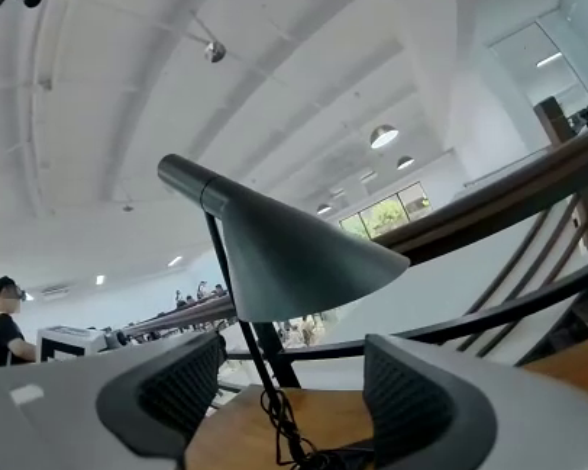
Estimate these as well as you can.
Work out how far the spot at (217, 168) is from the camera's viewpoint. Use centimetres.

Roughly 484.4 cm from the viewpoint.

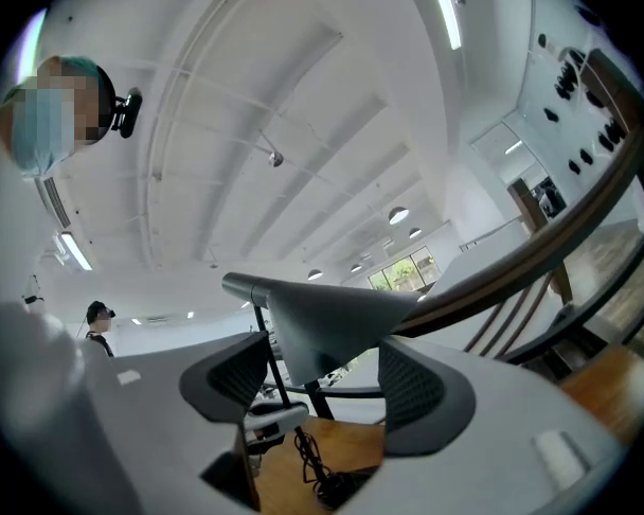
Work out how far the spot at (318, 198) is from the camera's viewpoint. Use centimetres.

Roughly 412.4 cm from the viewpoint.

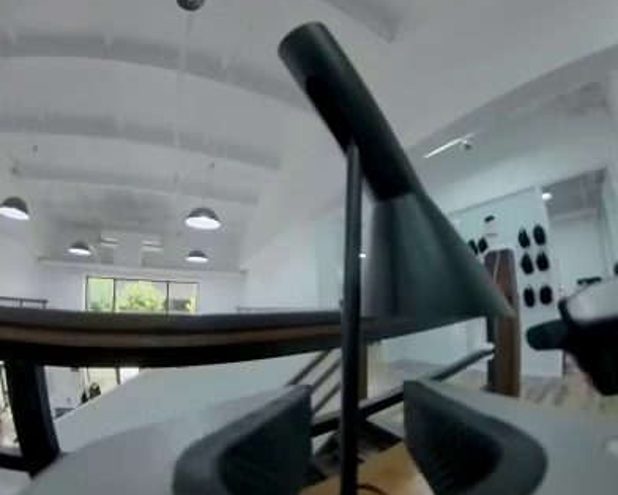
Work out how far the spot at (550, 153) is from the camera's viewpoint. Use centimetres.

Roughly 217.4 cm from the viewpoint.

